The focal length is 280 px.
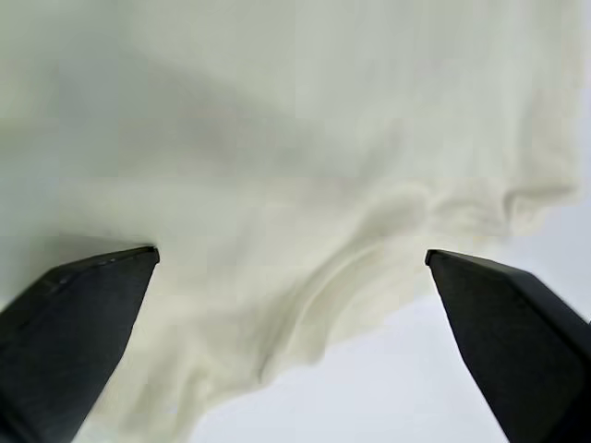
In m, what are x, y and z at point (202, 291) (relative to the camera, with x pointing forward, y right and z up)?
(0.118, -0.039, -0.023)

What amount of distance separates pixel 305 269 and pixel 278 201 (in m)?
0.04

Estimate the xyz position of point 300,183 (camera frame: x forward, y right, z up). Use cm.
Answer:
(11.5, 0.2, 2.2)

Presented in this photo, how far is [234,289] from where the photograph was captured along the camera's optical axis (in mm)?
126

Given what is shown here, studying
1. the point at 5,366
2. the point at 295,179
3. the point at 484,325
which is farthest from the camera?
the point at 295,179

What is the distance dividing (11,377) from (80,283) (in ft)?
0.07

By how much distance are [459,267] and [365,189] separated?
63mm

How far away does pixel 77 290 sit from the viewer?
0.06 meters

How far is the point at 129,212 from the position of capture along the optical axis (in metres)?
0.09

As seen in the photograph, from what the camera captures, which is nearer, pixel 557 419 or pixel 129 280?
pixel 557 419

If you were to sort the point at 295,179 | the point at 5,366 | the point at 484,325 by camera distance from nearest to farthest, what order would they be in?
the point at 5,366 < the point at 484,325 < the point at 295,179

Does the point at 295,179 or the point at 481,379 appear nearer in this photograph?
the point at 481,379

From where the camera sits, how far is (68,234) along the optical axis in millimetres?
86

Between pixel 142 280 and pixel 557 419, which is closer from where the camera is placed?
pixel 557 419

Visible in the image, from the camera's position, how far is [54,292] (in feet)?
0.19

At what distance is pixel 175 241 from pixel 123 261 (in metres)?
0.02

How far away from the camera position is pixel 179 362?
127 mm

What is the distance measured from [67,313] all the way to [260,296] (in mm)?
82

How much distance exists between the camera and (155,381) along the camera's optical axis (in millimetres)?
123

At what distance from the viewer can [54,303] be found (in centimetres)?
5.7

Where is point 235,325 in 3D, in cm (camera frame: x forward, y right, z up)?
(13.4, -2.8, -4.2)

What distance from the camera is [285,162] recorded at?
0.11 meters
